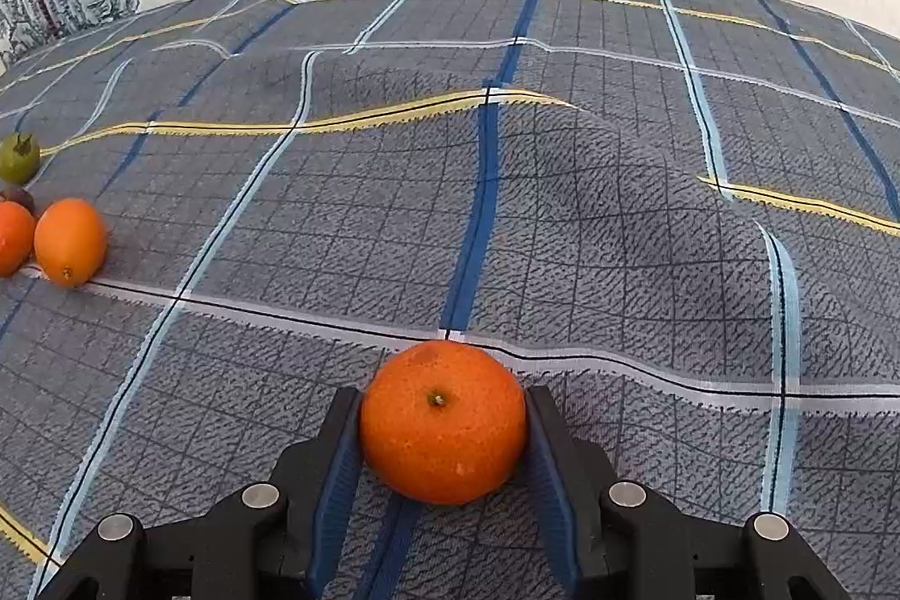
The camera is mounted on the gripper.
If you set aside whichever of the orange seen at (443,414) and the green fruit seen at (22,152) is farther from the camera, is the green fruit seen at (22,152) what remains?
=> no
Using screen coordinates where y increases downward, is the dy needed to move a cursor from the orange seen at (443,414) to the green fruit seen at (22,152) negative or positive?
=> negative
